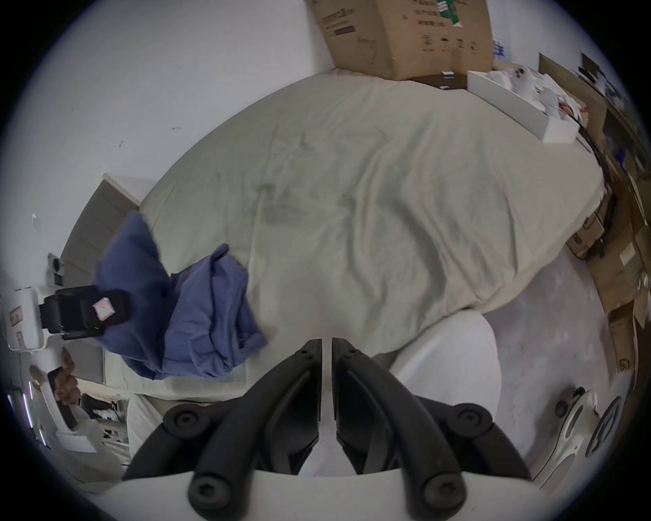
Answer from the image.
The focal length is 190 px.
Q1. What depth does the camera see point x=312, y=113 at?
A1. About 16.1 in.

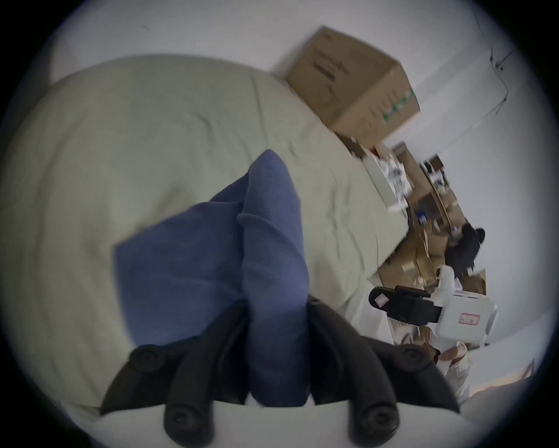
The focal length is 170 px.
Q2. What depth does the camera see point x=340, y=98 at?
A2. About 23.3 in.

